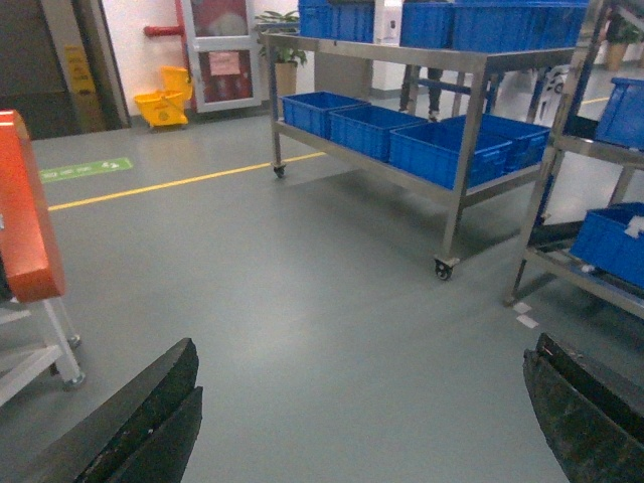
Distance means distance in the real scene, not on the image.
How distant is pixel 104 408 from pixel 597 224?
1.634m

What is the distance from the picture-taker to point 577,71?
1.203 meters

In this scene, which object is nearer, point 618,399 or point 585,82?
point 618,399

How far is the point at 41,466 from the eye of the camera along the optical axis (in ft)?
0.206

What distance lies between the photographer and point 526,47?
61.00 inches

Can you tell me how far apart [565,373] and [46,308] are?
4.467 ft

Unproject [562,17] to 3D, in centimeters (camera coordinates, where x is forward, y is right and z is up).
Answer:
(159.4, 91.5, 92.4)

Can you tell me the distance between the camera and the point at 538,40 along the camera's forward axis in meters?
1.576

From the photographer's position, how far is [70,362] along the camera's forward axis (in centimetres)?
124.7

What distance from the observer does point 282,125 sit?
8.360 feet

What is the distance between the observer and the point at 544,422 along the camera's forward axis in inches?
4.10

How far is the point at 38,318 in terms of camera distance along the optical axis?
1139mm

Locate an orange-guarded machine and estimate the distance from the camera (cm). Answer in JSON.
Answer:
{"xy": [25, 221], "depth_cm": 92.9}

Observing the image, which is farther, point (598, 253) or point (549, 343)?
point (598, 253)

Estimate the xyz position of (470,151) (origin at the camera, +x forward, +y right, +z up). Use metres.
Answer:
(1.504, 0.516, 0.371)

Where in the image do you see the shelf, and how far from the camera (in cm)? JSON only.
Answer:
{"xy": [463, 163], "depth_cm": 153.6}

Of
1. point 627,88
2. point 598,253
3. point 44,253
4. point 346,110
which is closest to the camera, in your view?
point 44,253

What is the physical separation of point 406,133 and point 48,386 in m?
1.730
